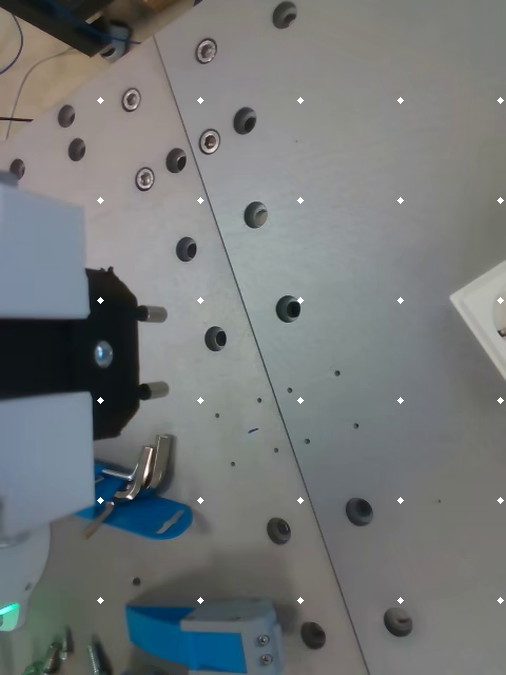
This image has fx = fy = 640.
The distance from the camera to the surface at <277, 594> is 17.6 inches.
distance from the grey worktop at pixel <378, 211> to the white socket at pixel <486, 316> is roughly 4.3 inches
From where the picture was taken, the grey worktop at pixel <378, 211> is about 16.0 inches away.
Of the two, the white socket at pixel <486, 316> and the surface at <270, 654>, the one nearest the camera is the white socket at pixel <486, 316>.
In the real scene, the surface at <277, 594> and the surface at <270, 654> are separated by 1.7 inches, point to point.
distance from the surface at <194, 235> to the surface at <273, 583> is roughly 10.0 inches
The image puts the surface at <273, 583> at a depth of 17.7 inches.
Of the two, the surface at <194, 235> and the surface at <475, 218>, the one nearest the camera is the surface at <475, 218>.
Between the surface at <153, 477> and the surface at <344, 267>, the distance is 8.2 inches.
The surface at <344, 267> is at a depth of 16.5 inches.
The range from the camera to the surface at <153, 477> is 18.8 inches.
